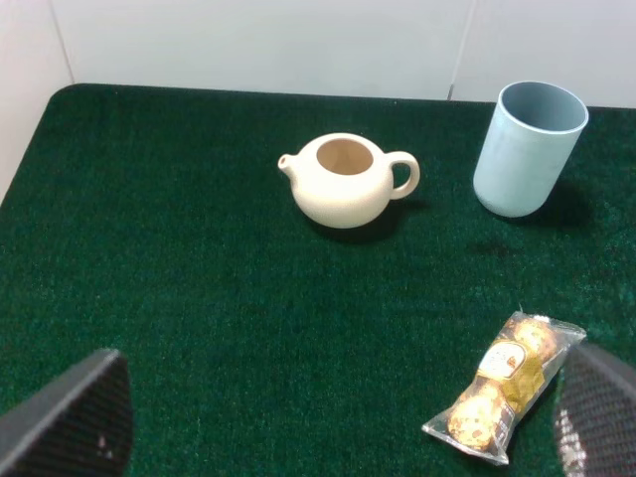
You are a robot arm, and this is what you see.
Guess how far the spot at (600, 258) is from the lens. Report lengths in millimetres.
approx. 512 millimetres
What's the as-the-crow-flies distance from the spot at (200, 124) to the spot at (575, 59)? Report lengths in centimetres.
approx. 39.1 centimetres
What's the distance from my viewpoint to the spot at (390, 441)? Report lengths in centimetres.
approx. 38.8 centimetres
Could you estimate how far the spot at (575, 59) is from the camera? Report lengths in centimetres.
approx. 63.1 centimetres
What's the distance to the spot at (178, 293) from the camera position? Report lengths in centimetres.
approx. 44.9 centimetres
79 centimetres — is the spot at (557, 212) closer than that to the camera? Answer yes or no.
yes
